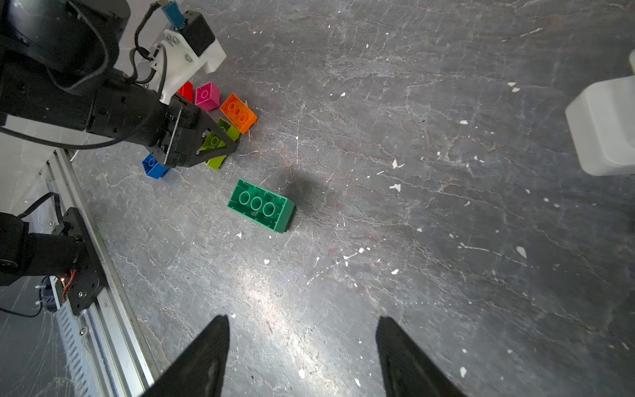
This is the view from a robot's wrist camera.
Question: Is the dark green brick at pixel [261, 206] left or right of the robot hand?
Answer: left

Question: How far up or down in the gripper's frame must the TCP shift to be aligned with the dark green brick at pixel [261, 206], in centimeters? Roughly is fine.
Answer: down 2 cm

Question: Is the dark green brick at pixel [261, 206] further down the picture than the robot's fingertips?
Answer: no

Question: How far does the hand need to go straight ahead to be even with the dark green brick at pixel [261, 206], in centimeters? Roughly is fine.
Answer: 14 cm

